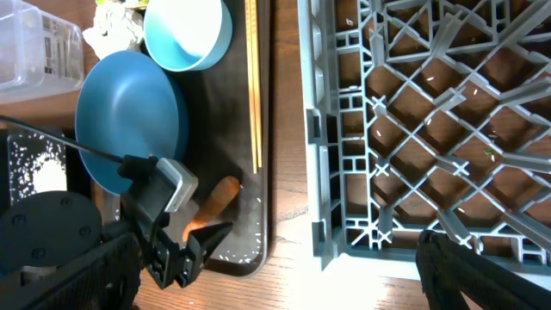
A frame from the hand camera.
If the light blue cup at pixel <188, 27> slid straight toward the gripper, which way would it move across this image, right or left?
right

If the robot turned its wrist camera as little as possible so that the light blue cup at pixel <188, 27> ended up dead centre, would it turn right or left?
left

